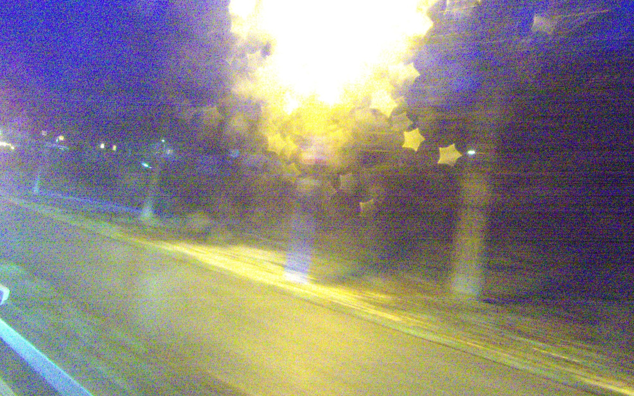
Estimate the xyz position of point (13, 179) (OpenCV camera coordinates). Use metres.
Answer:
(-35.43, -2.09, 39.17)

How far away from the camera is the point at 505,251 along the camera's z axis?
8852mm

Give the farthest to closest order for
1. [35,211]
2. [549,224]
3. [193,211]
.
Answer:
[193,211]
[35,211]
[549,224]

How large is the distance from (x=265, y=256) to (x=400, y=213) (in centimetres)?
567

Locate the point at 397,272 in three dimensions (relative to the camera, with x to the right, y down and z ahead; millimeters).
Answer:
(2099, 1870, 8599)

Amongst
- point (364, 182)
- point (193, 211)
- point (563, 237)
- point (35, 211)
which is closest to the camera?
point (563, 237)

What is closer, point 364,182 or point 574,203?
point 574,203

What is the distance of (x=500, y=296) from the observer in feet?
24.2

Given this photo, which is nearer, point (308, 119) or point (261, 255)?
point (308, 119)

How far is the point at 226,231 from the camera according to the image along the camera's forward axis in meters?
15.5

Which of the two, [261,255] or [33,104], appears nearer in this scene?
[261,255]

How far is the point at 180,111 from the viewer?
14.2 m

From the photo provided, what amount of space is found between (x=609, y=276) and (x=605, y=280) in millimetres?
188

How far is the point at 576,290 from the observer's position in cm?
736

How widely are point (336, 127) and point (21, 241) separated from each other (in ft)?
20.3

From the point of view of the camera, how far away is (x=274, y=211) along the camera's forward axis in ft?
56.4

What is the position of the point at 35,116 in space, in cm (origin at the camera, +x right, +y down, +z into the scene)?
(-1605, -446, 1917)

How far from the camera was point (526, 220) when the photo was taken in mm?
9596

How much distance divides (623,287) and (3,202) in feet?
63.5

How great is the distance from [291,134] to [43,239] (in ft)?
17.8

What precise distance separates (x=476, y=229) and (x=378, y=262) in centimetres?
314

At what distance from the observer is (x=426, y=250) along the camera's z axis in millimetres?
9775

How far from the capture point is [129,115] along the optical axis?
1227 cm
